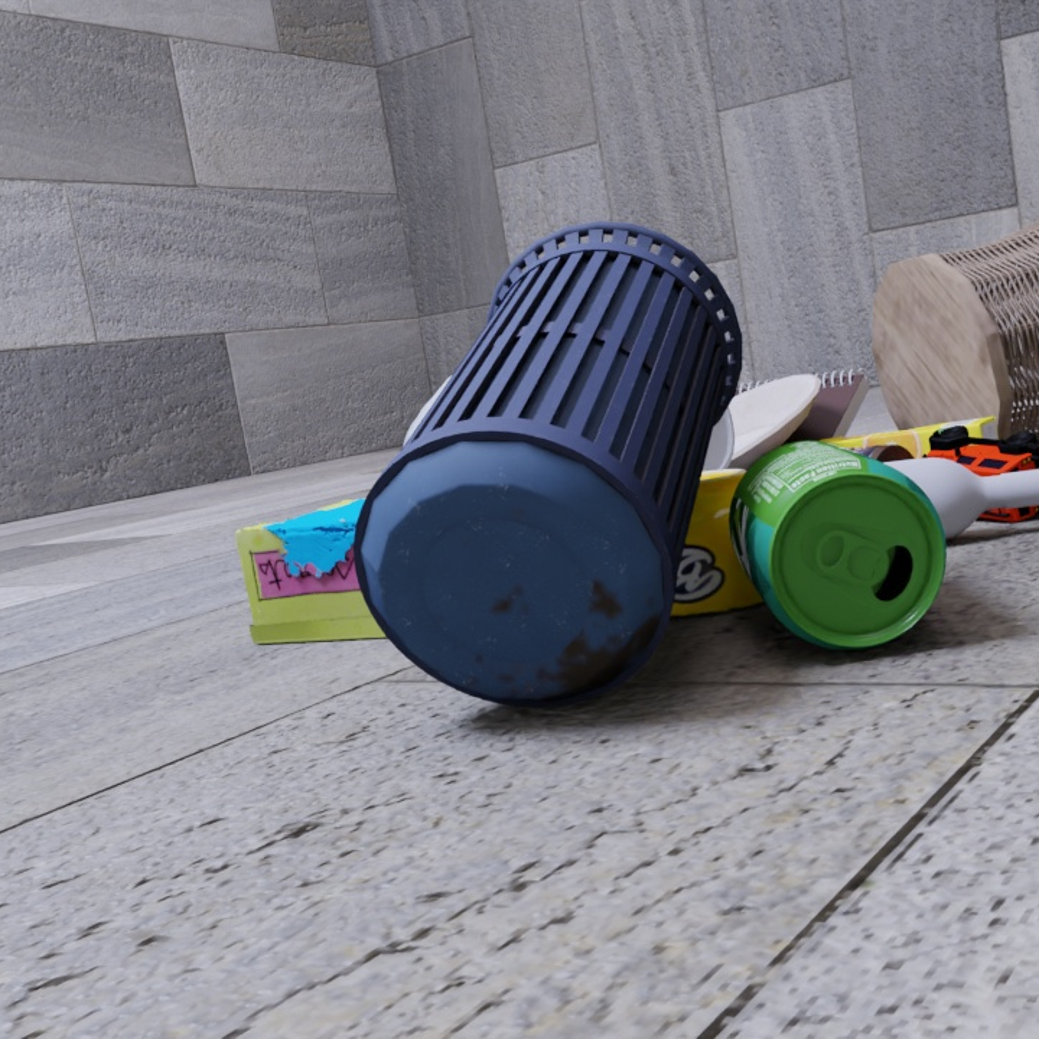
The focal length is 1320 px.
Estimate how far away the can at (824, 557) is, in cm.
61.4
